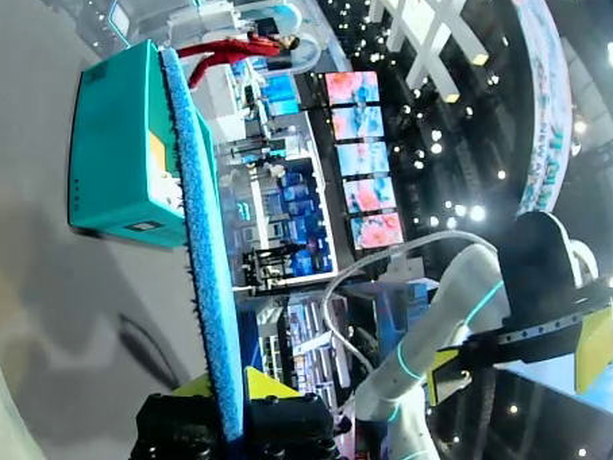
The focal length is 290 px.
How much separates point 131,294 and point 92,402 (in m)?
0.216

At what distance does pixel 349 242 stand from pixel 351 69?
4655 millimetres

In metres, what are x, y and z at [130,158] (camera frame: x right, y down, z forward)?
(-0.216, -0.098, 0.305)

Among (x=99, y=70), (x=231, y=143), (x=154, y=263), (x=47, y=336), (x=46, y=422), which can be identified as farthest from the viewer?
(x=231, y=143)

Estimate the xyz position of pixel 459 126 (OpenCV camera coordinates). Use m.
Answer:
(3.320, -2.236, 5.153)

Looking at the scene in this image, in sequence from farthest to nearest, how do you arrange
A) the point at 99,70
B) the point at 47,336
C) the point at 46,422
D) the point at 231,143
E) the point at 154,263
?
1. the point at 231,143
2. the point at 154,263
3. the point at 99,70
4. the point at 47,336
5. the point at 46,422

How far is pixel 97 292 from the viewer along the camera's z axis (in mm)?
333

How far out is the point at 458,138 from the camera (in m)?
5.274

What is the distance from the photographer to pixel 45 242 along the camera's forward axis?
0.785 ft

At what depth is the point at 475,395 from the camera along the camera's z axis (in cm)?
441.5

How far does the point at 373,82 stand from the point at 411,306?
6.559 meters

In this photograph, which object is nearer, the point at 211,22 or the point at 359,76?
the point at 211,22

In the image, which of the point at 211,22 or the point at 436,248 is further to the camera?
the point at 436,248

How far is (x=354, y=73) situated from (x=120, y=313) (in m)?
7.956

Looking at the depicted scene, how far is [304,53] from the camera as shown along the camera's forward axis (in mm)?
5658

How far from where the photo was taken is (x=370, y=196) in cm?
694.8

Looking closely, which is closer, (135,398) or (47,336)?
(47,336)

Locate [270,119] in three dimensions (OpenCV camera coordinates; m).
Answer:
(-0.765, -2.696, 6.549)

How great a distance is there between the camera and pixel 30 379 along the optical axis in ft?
0.526

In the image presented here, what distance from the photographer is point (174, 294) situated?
61.4 cm

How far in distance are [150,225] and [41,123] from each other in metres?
0.245

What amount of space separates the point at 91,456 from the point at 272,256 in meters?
6.113

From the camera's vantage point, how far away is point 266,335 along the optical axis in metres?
2.272
